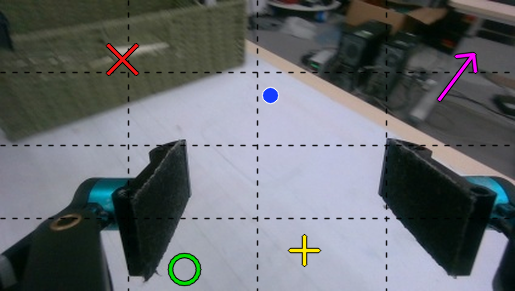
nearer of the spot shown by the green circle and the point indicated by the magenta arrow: The spot shown by the green circle.
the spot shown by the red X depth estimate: 36.8 cm.
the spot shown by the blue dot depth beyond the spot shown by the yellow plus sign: 19.7 cm.
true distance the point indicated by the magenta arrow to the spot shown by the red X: 182.3 cm.
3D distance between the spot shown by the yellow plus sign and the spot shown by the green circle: 11.4 cm.
